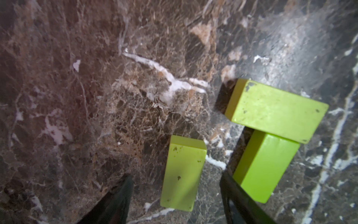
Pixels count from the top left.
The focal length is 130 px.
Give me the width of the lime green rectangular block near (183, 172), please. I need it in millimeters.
Roughly 30 mm.
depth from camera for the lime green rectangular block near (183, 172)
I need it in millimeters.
That's 104 mm.
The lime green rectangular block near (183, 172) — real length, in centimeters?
Around 6.2 cm, longest side.
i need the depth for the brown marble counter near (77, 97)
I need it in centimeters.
About 10.8 cm.
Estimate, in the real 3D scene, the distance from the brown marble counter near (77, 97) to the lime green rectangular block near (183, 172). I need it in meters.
Around 0.109 m, point to point.
